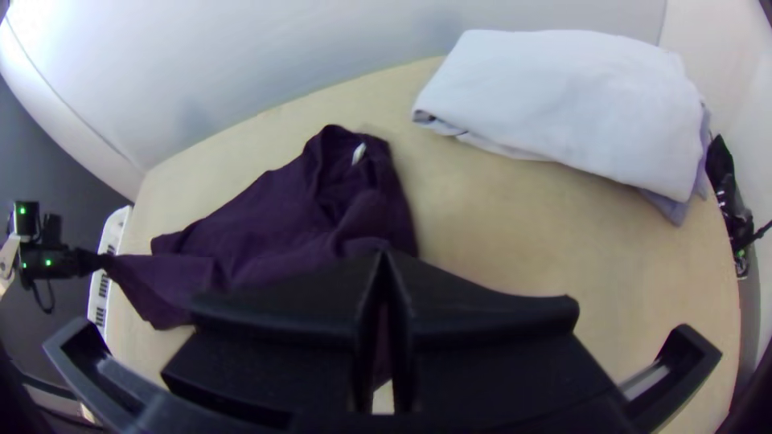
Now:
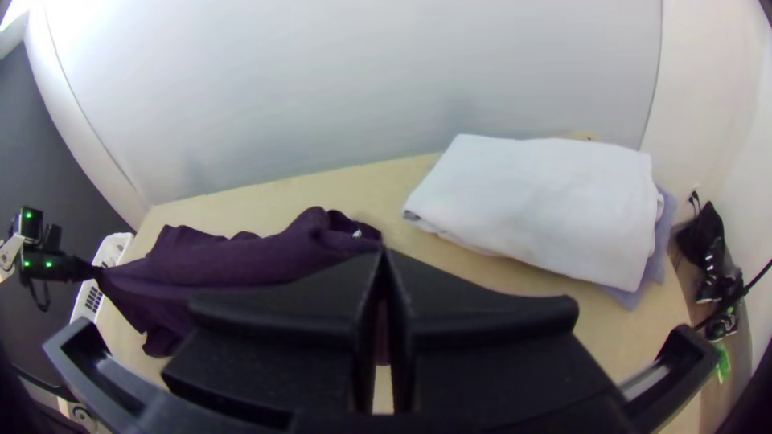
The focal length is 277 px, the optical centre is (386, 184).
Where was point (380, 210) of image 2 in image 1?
[386, 120]
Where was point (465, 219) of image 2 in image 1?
[488, 115]
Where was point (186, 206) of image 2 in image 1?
[180, 162]
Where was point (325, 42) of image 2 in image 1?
out of view
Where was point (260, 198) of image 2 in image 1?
[252, 132]
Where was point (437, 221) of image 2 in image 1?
[455, 119]
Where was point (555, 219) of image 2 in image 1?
[593, 112]
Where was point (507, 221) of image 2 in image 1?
[539, 114]
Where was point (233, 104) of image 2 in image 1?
[213, 42]
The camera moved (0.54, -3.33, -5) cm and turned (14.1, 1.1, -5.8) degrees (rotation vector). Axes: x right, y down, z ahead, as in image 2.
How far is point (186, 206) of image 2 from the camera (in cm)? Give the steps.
In image 1: (180, 162)
Lens distortion: too large to triangulate
Depth by eye ≈ 58.6 cm
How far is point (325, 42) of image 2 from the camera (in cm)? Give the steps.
In image 1: out of view, so can't triangulate
Depth by eye ≈ 46.2 cm
